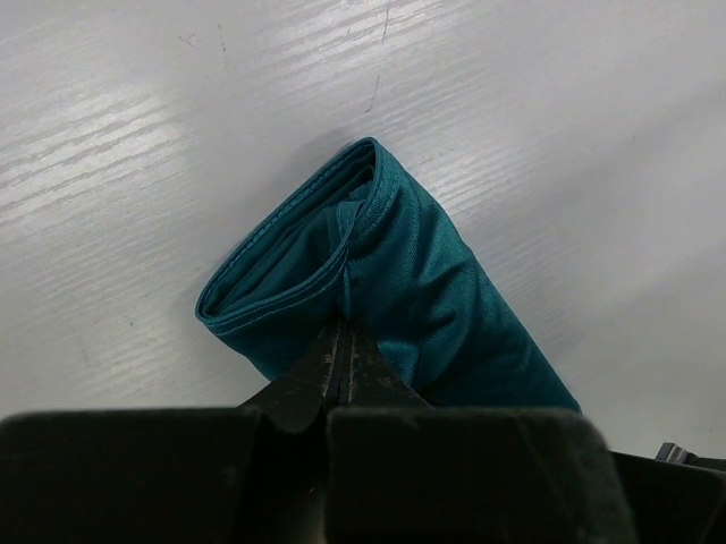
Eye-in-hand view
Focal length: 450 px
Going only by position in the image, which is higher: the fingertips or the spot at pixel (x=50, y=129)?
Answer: the spot at pixel (x=50, y=129)
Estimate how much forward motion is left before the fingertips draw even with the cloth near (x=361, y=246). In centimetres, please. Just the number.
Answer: 1.9
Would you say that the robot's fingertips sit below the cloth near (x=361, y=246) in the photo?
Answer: yes
